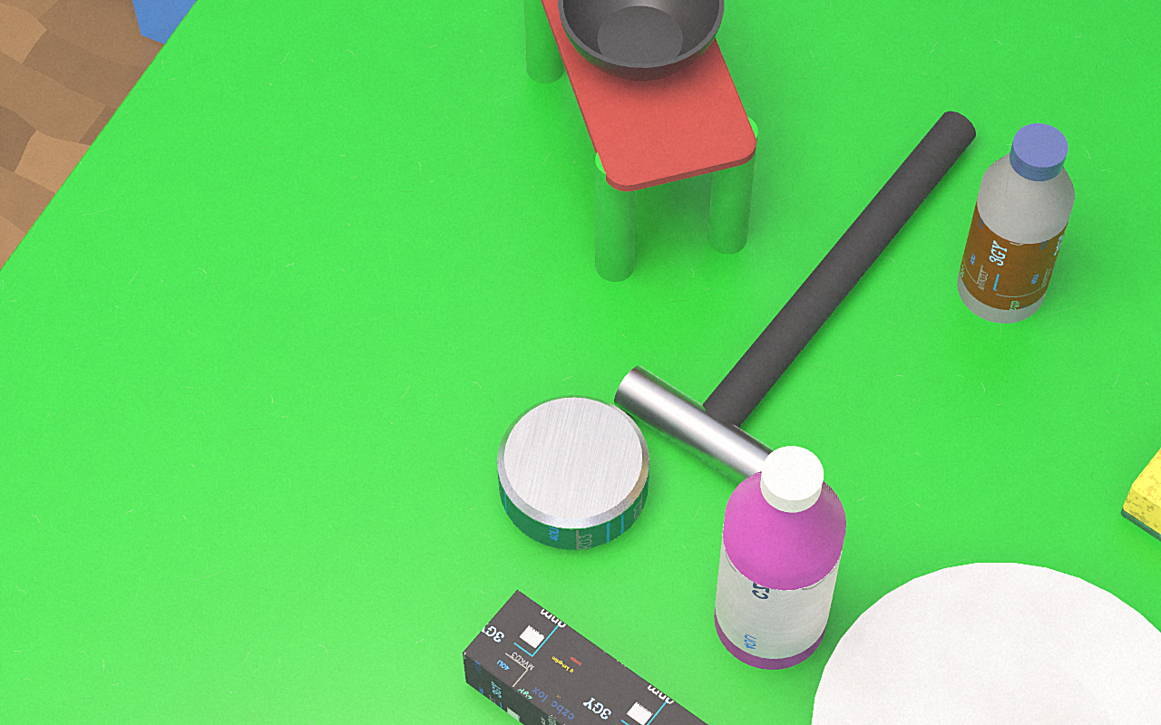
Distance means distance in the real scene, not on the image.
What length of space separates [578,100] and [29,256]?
35.2cm

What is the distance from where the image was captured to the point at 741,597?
1192mm

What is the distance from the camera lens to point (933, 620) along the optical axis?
1253mm

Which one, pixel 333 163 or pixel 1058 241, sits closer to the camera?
pixel 1058 241

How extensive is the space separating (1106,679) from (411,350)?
1.440 ft

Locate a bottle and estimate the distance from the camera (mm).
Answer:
[779,561], 1148 mm

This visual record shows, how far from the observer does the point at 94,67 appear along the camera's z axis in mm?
2572

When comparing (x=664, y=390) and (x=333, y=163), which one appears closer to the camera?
(x=664, y=390)

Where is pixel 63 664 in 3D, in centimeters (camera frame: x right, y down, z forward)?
(-28.2, 16.5, 125.6)

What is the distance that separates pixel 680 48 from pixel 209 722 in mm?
465

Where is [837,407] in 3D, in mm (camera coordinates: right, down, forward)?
(149, 26, 1337)

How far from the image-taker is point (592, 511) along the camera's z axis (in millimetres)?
1264

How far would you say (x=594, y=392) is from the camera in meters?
1.343

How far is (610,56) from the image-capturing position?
1328 mm

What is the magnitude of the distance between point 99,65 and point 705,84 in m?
1.402

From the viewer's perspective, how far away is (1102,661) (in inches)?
48.97

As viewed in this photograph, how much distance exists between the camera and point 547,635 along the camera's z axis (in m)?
1.219
